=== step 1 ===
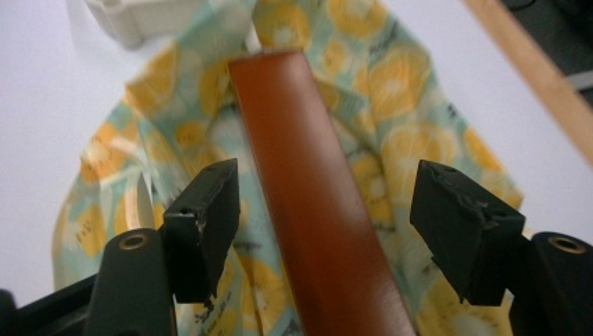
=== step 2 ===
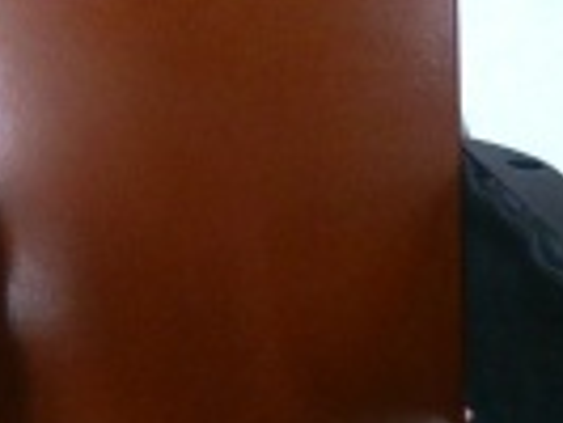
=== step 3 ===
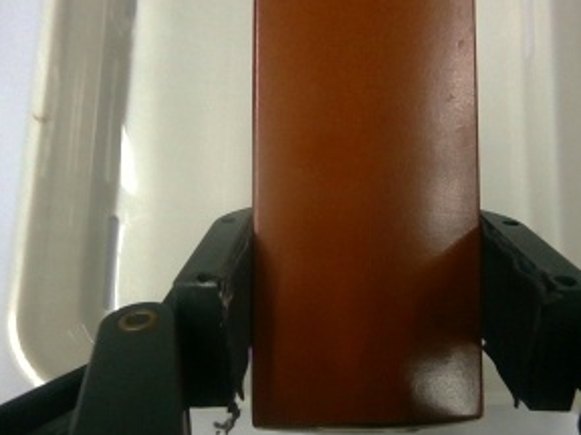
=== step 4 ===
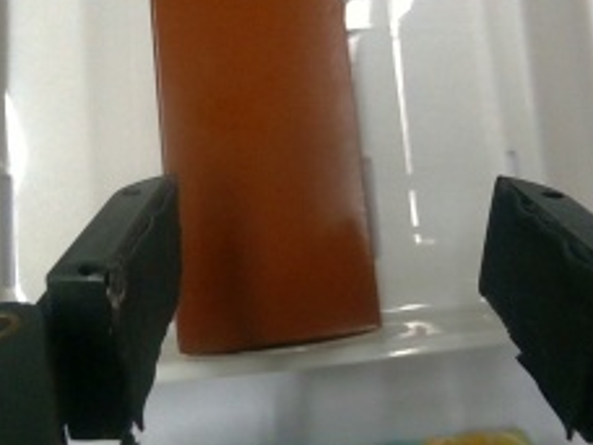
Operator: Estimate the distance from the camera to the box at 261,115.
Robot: 13.3 centimetres
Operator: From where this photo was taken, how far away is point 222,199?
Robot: 13.1 centimetres
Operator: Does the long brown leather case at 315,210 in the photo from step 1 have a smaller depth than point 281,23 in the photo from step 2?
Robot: nope
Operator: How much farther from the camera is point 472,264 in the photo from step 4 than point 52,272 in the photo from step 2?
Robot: 11.3 centimetres
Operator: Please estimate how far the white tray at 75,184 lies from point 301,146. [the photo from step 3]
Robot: 10.2 centimetres
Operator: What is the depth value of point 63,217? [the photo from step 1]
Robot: 16.4 centimetres
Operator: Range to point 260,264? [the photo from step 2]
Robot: 8.9 centimetres
